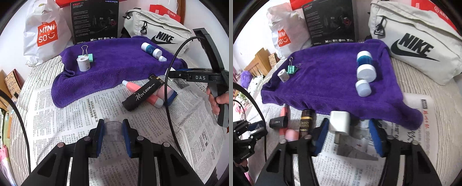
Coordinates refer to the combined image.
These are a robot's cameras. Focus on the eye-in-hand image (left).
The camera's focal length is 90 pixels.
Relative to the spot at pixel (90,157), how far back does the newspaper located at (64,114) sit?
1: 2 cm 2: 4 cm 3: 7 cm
3

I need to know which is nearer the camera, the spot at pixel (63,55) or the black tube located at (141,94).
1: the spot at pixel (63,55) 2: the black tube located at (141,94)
2

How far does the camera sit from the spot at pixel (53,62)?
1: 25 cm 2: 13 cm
1

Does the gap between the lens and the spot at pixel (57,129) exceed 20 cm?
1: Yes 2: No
2

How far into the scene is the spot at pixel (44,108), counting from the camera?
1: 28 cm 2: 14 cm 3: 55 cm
2

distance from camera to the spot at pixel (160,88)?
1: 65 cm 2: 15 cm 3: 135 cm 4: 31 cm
2

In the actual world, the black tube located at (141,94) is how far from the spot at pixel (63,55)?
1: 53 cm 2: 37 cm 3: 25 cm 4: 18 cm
3

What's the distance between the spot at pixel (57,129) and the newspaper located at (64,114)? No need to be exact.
3 cm.

